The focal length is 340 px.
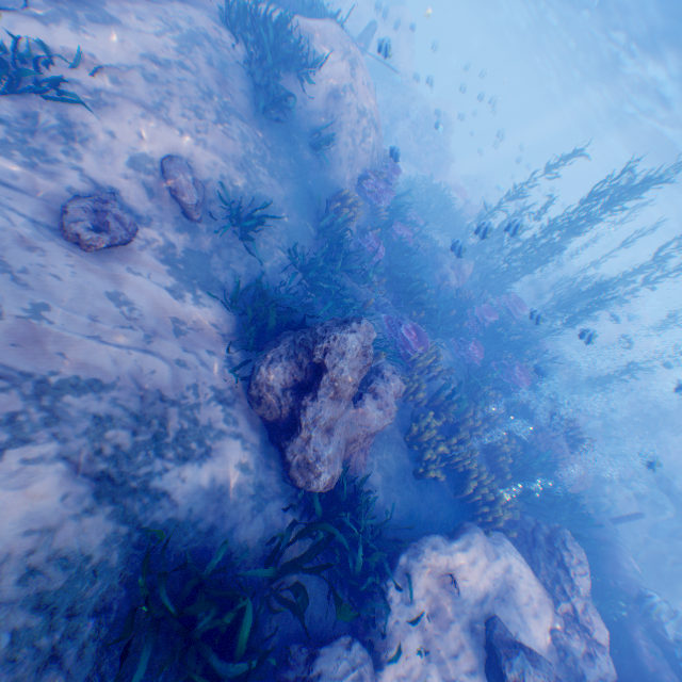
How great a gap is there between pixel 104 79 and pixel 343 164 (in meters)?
6.65

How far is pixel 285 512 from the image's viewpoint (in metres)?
5.08

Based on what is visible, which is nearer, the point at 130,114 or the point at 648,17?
the point at 130,114

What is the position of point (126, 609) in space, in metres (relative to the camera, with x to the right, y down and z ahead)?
(-1.92, 2.39, 3.04)

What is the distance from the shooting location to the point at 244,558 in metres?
4.23

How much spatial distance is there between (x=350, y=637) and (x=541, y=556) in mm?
5833

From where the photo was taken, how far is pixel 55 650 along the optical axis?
8.38 ft

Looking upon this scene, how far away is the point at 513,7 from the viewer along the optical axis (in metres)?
33.2

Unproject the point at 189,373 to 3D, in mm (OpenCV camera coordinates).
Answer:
(-2293, 491, 5148)

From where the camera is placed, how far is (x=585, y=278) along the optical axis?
16984 mm

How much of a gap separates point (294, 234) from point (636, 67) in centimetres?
2672

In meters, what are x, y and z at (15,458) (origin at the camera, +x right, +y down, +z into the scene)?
(-2.73, 0.99, 2.86)

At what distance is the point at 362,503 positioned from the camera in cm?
562

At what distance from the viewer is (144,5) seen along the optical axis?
294 inches

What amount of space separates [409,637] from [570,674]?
4534 millimetres

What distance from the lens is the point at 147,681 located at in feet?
9.64

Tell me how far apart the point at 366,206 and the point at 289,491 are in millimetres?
10635

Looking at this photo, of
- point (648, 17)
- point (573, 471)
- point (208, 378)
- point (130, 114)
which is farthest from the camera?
point (648, 17)

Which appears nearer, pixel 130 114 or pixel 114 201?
pixel 114 201

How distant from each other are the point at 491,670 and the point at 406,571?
2.00 metres

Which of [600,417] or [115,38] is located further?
[600,417]

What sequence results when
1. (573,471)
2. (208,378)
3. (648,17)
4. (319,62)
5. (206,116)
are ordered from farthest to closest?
(648,17), (573,471), (319,62), (206,116), (208,378)

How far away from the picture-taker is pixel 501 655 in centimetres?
517
